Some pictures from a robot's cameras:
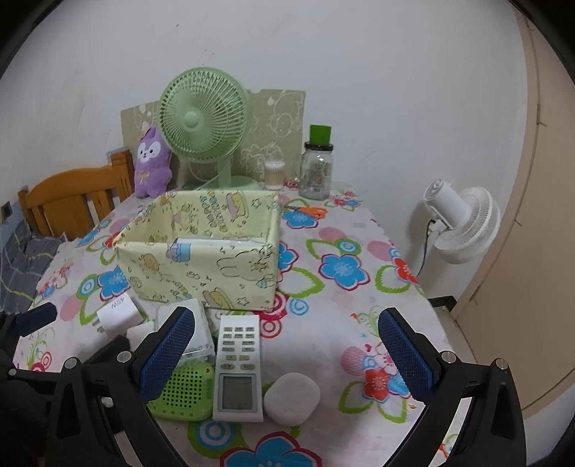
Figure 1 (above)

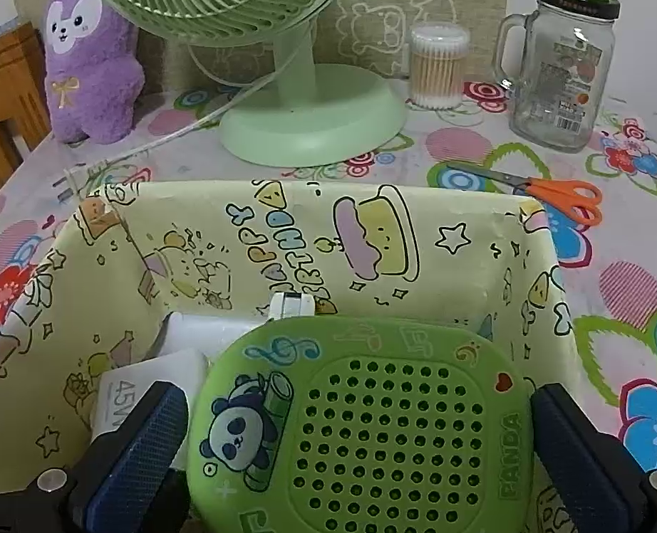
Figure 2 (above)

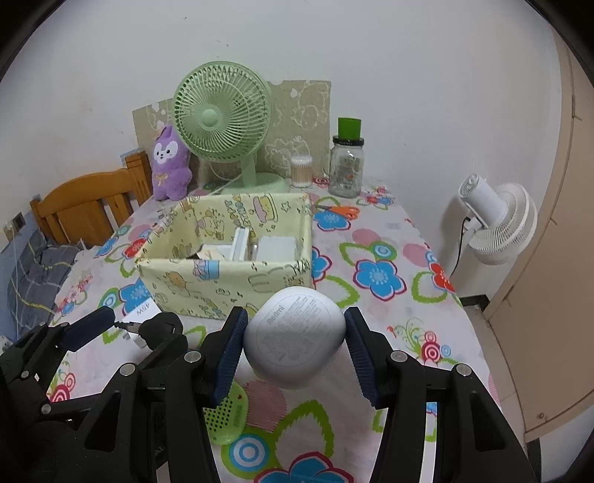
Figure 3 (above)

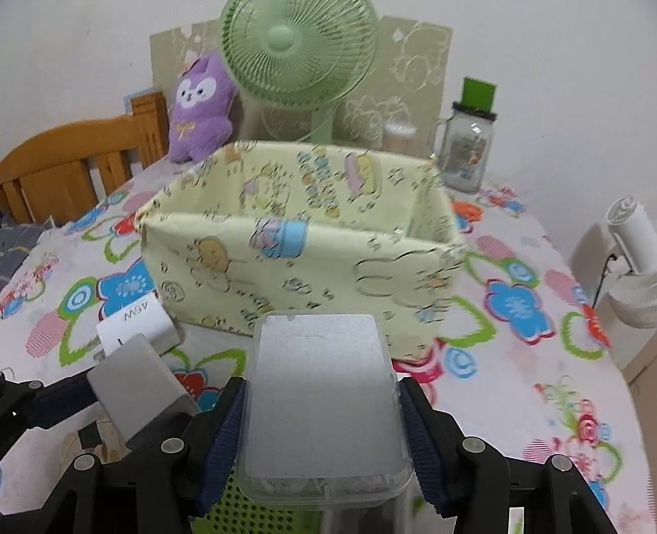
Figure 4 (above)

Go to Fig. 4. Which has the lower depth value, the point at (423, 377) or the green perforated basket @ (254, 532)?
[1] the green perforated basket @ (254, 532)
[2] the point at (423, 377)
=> 1
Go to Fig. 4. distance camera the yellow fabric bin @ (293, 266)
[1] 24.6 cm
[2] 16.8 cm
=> 2
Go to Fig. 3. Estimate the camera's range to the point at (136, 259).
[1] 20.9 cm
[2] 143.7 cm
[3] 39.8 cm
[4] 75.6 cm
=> 1
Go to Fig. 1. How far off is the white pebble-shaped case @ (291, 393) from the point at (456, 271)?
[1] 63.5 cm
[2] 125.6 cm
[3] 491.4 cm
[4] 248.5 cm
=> 2
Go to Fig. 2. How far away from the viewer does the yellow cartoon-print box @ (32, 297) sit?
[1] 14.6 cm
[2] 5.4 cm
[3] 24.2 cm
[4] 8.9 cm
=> 1
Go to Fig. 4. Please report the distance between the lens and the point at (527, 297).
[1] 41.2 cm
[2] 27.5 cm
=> 2
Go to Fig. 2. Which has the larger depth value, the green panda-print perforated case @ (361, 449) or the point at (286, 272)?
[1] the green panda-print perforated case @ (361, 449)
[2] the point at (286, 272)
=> 2
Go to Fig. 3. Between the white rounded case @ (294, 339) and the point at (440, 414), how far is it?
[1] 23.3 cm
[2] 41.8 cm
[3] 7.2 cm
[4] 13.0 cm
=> 3
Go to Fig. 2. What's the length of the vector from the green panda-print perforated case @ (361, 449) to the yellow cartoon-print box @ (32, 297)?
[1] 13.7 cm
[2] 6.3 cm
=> 1
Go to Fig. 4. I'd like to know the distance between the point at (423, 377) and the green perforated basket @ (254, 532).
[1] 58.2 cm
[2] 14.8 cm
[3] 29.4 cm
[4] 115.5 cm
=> 2
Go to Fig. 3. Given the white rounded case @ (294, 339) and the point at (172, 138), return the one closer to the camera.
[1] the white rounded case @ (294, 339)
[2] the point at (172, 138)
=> 1
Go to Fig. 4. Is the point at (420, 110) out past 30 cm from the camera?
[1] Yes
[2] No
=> 1
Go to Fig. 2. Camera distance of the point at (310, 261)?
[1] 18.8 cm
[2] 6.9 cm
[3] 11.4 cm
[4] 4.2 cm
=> 1
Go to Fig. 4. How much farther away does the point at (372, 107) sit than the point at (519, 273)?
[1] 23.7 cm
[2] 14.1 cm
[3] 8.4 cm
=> 1
